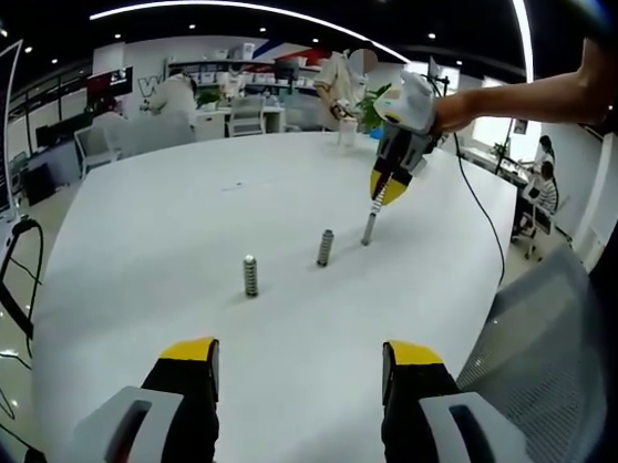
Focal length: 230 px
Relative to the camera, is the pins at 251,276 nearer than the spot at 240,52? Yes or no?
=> yes
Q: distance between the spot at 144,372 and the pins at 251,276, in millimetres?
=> roughly 171 millimetres
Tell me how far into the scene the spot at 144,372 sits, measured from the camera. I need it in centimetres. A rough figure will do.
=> roughly 17 centimetres
